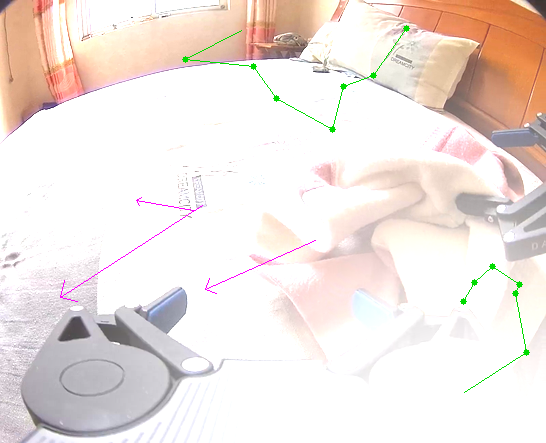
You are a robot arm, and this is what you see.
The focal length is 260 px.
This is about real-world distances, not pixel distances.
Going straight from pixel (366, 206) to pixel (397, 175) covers 1.4in.
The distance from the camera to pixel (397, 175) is 5.8in.
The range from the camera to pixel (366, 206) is 5.6in.
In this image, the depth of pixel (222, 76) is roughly 33.7in.
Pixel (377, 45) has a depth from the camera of 29.2in.
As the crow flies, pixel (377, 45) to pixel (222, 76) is 24.9in.
